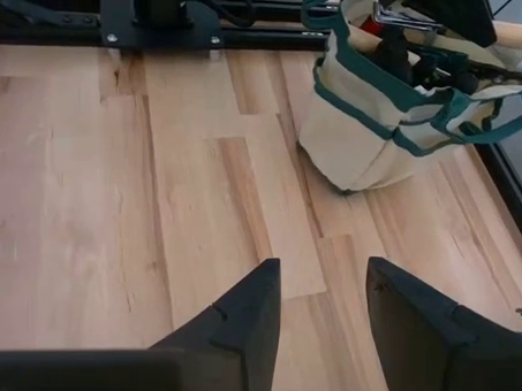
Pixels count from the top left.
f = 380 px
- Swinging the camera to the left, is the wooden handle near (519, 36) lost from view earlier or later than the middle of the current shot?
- Earlier
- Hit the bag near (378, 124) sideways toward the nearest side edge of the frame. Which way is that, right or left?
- Right
